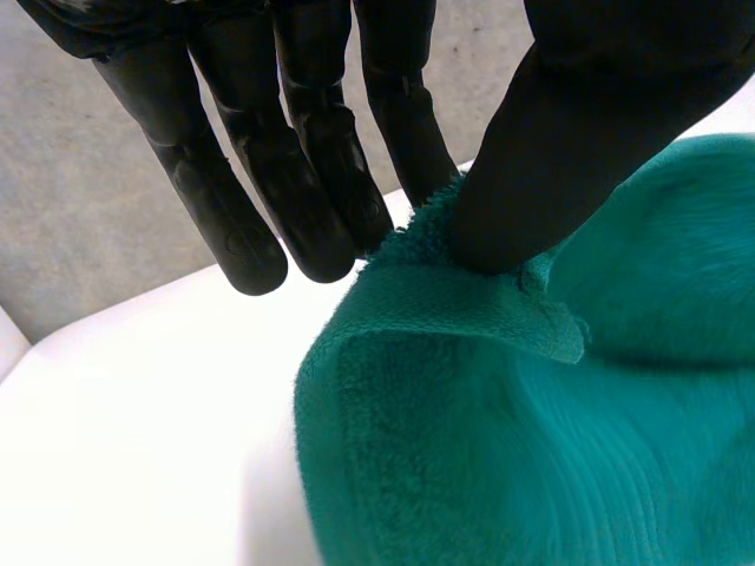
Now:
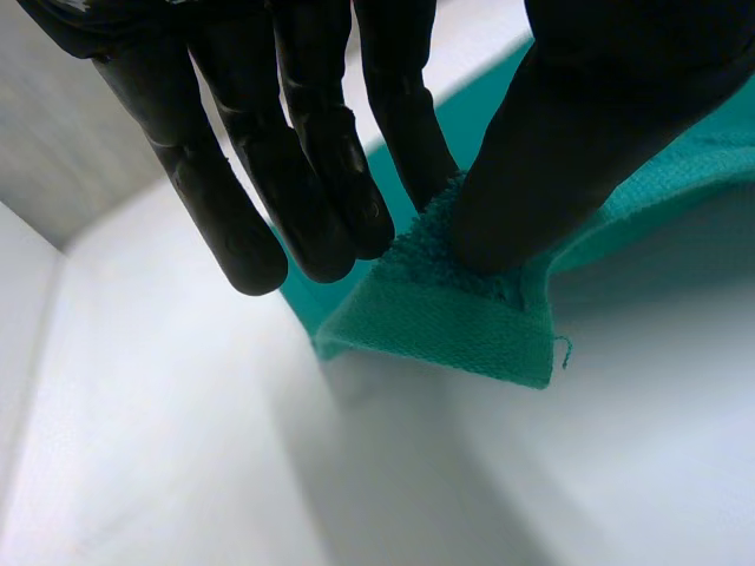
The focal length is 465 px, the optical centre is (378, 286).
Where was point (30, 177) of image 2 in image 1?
[23, 261]
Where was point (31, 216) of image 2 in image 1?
[12, 301]
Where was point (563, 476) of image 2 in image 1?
out of view
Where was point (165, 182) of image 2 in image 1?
[167, 289]
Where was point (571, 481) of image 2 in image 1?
out of view
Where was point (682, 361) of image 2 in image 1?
out of view
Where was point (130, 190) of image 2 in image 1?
[128, 291]
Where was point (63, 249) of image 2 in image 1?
[34, 343]
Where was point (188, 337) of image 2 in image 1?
[68, 538]
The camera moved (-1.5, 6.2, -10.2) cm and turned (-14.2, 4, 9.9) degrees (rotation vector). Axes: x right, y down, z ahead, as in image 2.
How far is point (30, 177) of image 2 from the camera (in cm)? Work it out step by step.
Match in image 1: (23, 261)
Lens distortion: small
With the camera's turn undone = (23, 261) rotated by (14.2, -4, -9.9) degrees = (-52, 209)
Disparity in x = -52 - 30 = -82 px
Pixels from centre = -52 - 378 = -430 px
Depth = (focal length * move right - pixels from centre * move ahead) / disparity = (465 * (-1.5) - (-430) * (-10.2)) / (-82) = (-697.5 - 4386) / (-82) = -5083.5 / (-82) = 62.0 cm
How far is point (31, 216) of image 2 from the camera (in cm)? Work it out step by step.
Match in image 1: (12, 301)
Lens distortion: small
With the camera's turn undone = (12, 301) rotated by (14.2, -4, -9.9) degrees = (-48, 253)
Disparity in x = -48 - 31 = -79 px
Pixels from centre = -48 - 378 = -426 px
Depth = (focal length * move right - pixels from centre * move ahead) / disparity = (465 * (-1.5) - (-426) * (-10.2)) / (-79) = (-697.5 - 4345.2) / (-79) = -5042.7 / (-79) = 63.8 cm
